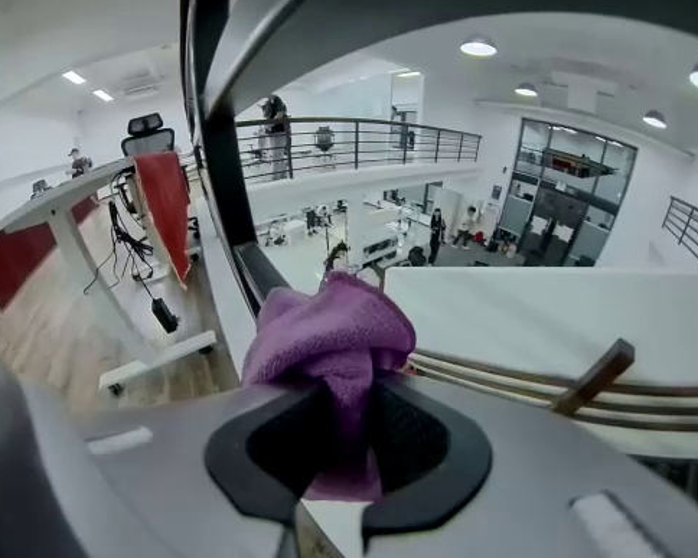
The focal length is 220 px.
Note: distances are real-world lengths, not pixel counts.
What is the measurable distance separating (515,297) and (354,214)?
10.431 ft

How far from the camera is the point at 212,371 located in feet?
2.437

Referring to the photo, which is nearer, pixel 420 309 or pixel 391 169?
pixel 420 309

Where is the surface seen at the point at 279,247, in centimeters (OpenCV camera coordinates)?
(-236.7, -105.5, 708.8)

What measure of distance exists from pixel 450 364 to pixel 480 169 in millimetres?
6324

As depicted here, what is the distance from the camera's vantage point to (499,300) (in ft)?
4.663

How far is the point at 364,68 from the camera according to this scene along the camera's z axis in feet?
13.664

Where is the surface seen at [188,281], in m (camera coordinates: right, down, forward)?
(-0.982, 0.031, 1.162)

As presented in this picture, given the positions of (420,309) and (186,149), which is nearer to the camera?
(420,309)

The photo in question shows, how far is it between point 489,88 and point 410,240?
4.921 m

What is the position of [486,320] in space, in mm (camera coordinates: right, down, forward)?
(1099, 350, 1558)

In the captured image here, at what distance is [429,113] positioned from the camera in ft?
12.768

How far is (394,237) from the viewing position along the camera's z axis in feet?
16.352

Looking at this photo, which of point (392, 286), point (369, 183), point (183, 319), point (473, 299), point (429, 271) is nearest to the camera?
point (183, 319)

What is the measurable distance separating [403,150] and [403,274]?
316.1cm

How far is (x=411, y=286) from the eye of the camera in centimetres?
215.9

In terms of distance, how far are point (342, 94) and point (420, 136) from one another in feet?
10.365

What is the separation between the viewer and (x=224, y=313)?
2.832 feet

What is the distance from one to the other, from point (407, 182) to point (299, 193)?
237.8cm

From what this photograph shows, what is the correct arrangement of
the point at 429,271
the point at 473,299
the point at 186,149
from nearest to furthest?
the point at 473,299
the point at 429,271
the point at 186,149

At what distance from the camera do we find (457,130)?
15.462 feet

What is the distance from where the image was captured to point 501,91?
12.488 feet
